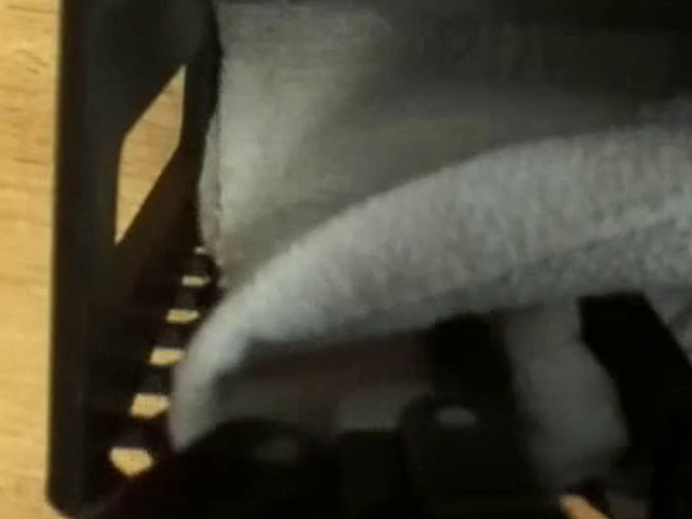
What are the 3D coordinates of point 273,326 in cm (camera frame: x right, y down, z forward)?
(-0.9, 0.8, 14.6)

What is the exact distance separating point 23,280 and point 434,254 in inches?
6.61

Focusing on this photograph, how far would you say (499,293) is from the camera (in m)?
0.149

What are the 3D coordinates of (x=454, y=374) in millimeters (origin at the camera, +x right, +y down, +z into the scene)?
(12, 13, 142)

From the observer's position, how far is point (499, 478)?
0.118 meters

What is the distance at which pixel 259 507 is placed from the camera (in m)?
0.112

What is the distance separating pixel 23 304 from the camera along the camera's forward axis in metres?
0.293

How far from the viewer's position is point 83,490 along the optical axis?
16.4cm

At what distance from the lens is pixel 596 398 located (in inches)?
5.64

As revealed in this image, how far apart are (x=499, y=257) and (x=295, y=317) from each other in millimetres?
25

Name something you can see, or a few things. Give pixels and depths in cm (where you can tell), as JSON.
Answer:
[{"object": "black box", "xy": [84, 172]}, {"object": "towel", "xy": [504, 228], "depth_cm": 14.7}]

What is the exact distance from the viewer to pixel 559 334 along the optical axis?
14.9cm

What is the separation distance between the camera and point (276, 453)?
0.120m

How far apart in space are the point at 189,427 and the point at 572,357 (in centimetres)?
4.5
